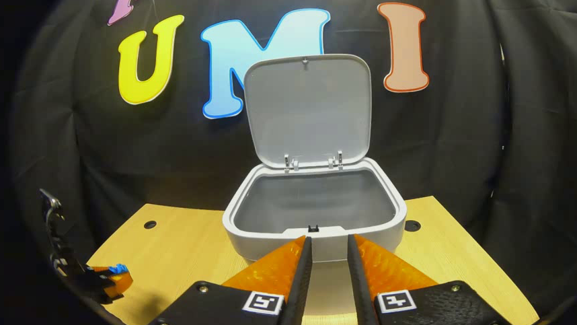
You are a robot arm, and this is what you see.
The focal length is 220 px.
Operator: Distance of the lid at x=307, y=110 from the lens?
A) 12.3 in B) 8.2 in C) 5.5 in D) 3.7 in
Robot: A)
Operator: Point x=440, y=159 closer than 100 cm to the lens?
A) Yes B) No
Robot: A)
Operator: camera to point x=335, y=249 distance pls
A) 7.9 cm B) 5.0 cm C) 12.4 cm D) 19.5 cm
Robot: D)
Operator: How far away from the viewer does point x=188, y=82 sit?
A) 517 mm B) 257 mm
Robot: A)
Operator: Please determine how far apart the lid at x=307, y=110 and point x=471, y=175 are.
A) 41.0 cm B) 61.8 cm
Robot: B)
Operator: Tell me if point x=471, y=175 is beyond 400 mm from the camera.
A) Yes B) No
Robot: A)
